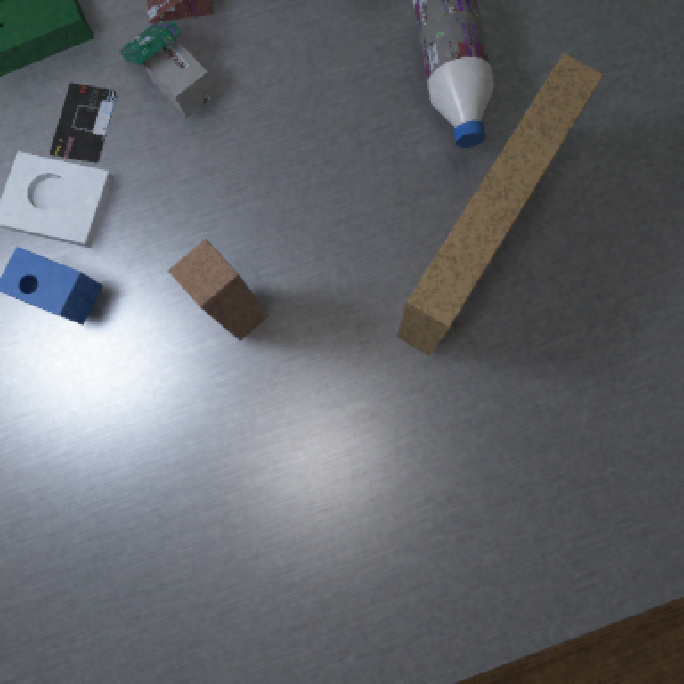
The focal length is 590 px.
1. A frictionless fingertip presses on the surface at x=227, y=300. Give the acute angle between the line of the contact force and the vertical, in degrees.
90
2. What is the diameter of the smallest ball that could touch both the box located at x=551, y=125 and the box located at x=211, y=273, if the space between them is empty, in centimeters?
13.1
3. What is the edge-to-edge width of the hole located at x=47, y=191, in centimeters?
4.0
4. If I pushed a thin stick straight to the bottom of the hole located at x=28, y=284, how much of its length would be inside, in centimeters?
2.0
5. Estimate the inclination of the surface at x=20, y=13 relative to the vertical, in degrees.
90
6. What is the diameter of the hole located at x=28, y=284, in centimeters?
1.9
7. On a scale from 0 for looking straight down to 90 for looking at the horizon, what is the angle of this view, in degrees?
10
